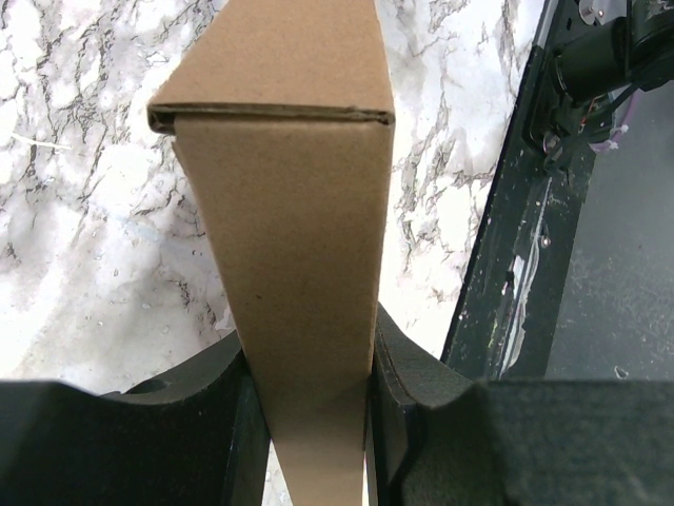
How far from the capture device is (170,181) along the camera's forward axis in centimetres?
24.0

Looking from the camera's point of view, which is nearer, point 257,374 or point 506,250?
point 257,374

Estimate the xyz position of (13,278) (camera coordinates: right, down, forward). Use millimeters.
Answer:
(-161, 10, 201)

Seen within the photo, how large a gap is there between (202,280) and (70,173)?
8.9 cm

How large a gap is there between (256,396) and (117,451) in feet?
0.191

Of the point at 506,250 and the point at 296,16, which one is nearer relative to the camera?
the point at 296,16

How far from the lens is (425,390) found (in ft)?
0.233

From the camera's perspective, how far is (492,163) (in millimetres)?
379

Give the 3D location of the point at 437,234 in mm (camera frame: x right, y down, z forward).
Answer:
(80, -20, 341)

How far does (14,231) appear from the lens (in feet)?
0.663

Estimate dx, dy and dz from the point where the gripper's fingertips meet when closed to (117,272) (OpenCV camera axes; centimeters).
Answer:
(-11.5, -1.1, 7.5)

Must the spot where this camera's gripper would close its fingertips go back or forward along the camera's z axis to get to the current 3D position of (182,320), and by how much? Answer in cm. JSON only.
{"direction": "forward", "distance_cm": 9.0}

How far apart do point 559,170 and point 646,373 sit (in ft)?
0.908

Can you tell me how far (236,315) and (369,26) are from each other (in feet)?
0.191

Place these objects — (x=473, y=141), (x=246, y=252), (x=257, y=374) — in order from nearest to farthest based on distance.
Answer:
(x=246, y=252) < (x=257, y=374) < (x=473, y=141)

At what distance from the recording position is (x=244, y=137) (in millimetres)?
52

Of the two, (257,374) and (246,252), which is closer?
(246,252)

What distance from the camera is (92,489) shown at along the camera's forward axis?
4.2 centimetres

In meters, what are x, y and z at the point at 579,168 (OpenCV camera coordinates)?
(0.259, -0.098, 0.444)

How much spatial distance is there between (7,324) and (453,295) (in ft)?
0.971

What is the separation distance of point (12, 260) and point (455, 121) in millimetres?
328

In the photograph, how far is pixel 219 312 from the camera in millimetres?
250

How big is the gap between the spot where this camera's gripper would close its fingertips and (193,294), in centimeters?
12.3

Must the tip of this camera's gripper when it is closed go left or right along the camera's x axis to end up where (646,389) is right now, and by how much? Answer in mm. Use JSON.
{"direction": "right", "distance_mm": 32}

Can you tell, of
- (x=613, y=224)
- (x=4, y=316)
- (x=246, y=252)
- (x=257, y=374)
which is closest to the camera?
(x=246, y=252)

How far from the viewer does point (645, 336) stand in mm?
495

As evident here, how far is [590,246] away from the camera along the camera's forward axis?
17.60 inches
